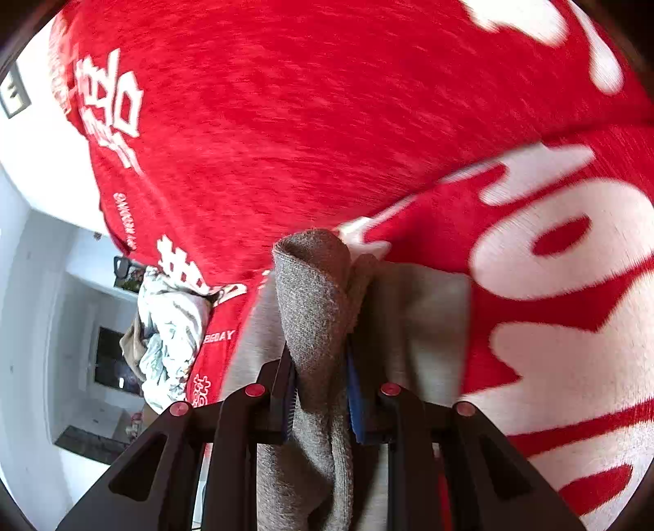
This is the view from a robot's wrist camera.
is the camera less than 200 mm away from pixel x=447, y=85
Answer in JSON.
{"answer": true}
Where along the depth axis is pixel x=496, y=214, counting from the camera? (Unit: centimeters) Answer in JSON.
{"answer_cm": 13.6}
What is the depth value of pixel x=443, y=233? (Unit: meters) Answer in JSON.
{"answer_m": 0.170}
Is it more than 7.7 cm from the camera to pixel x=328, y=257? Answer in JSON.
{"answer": true}
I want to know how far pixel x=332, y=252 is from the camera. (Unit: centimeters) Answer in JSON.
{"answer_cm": 11.7}
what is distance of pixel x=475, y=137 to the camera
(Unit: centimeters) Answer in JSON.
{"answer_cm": 11.6}
